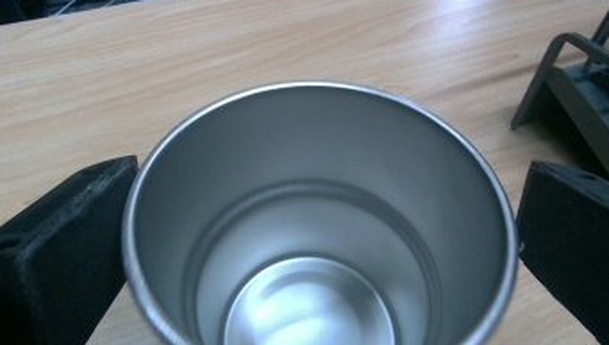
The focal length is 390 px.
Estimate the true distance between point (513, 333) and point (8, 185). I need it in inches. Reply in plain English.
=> The distance from point (513, 333) to point (8, 185) is 9.1 in.
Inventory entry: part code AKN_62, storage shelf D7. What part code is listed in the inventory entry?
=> AKN_62
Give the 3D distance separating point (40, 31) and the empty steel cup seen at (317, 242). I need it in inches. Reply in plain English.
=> As the crow flies, point (40, 31) to the empty steel cup seen at (317, 242) is 11.5 in.
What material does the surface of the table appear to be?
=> Light wood
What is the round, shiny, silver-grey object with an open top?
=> A metal cup
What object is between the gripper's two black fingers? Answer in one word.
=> Cup
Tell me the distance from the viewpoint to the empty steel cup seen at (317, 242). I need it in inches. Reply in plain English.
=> The depth at the empty steel cup seen at (317, 242) is 4.8 in.
